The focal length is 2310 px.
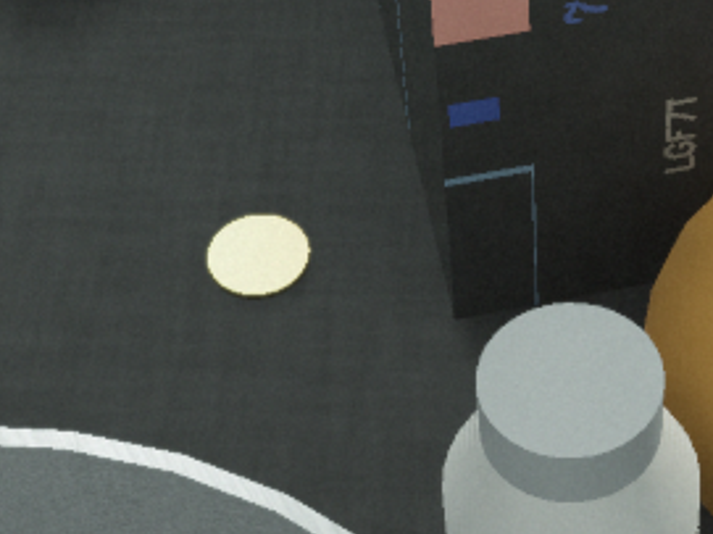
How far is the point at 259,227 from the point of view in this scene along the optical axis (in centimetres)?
51.6

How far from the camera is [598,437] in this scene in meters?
0.360

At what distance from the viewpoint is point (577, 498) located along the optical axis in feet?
1.207

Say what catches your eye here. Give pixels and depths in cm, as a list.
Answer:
- coin (259, 256): 51.1 cm

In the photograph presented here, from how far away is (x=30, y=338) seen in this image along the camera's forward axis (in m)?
0.505

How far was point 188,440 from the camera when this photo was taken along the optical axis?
485 mm

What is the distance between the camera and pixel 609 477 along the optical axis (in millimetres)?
365

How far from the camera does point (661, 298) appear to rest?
1.412 ft
